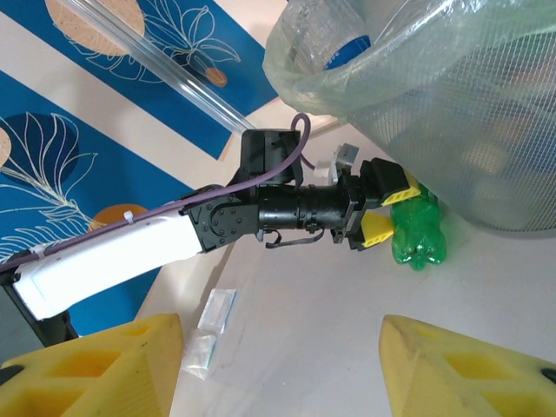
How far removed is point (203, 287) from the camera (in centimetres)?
89.1

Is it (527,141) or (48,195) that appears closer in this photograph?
(527,141)

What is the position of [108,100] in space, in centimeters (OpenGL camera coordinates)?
(-39.4, 25.3, -79.3)

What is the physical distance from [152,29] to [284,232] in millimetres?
564

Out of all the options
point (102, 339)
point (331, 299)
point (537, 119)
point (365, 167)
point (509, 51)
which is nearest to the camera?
point (102, 339)

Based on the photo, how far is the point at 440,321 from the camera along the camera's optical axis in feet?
1.245

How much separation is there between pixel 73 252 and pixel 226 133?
0.680 metres

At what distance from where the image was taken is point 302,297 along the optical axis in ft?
1.894

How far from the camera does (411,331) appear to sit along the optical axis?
7.9cm

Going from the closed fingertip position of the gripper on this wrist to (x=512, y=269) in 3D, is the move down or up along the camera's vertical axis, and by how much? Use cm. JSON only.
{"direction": "down", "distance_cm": 3.0}

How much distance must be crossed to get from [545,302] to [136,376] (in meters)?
0.377

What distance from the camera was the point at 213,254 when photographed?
91.6 cm

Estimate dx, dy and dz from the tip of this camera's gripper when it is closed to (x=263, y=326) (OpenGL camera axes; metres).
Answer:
(-0.024, -0.180, -0.525)

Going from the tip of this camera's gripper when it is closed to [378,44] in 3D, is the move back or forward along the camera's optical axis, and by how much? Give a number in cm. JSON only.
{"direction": "forward", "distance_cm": 11.7}

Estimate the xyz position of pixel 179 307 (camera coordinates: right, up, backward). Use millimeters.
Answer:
(-242, -246, -850)

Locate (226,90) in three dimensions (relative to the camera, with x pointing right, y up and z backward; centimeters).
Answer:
(-13.0, 30.7, -88.8)

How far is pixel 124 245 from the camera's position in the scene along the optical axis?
35.2 cm

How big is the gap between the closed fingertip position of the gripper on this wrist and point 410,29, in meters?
0.184

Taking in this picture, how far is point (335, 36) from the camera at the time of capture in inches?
12.24

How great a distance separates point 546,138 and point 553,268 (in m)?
0.145

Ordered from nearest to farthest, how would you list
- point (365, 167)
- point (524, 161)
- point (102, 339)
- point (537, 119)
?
1. point (102, 339)
2. point (537, 119)
3. point (524, 161)
4. point (365, 167)

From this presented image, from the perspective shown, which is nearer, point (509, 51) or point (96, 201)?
point (509, 51)

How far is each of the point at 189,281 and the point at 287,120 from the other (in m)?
0.489

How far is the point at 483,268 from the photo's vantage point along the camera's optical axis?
1.224ft

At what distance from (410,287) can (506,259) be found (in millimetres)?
112

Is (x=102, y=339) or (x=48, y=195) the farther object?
(x=48, y=195)

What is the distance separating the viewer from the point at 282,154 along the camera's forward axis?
0.390 metres
